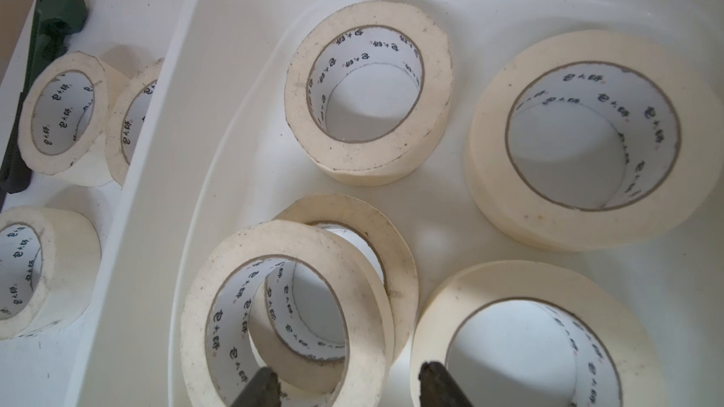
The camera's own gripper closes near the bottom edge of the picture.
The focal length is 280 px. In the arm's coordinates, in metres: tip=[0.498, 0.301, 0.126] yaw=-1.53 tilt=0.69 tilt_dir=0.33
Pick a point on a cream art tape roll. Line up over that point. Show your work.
Cream art tape roll: pixel (373, 32)
Where the gripper would land: (362, 357)
Gap right in the picture: about 0.002 m
Gap up in the picture: about 0.199 m
Picture right, in the arm's axes = (cos(yaw), sin(yaw)) = (cos(-1.53), sin(-1.53)) = (0.041, -0.999)
Picture up, in the arm's axes = (-sin(yaw), cos(yaw)) = (0.999, 0.041)
Move = gap right * picture right + gap up * picture up = 0.002 * (0.041, -0.999) + 0.199 * (0.999, 0.041) = (0.199, 0.006) m
Target = tip + move = (0.498, 0.301) + (0.199, 0.006) = (0.697, 0.307) m
Distance to move = sqrt(0.199^2 + 0.006^2) = 0.199 m
Lined up to begin with (within 0.02 m)? 0.199 >= 0.02, so no
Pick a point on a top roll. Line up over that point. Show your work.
Top roll: pixel (608, 77)
Where the gripper would land: (362, 357)
Gap right in the picture: about 0.140 m
Gap up in the picture: about 0.145 m
Picture right, in the arm's axes = (cos(yaw), sin(yaw)) = (cos(-1.53), sin(-1.53)) = (0.041, -0.999)
Picture up, in the arm's axes = (-sin(yaw), cos(yaw)) = (0.999, 0.041)
Move = gap right * picture right + gap up * picture up = 0.140 * (0.041, -0.999) + 0.145 * (0.999, 0.041) = (0.151, -0.134) m
Target = tip + move = (0.498, 0.301) + (0.151, -0.134) = (0.649, 0.167) m
Distance to move = sqrt(0.151^2 + (-0.134)^2) = 0.202 m
Lined up to begin with (within 0.02 m)? 0.202 >= 0.02, so no
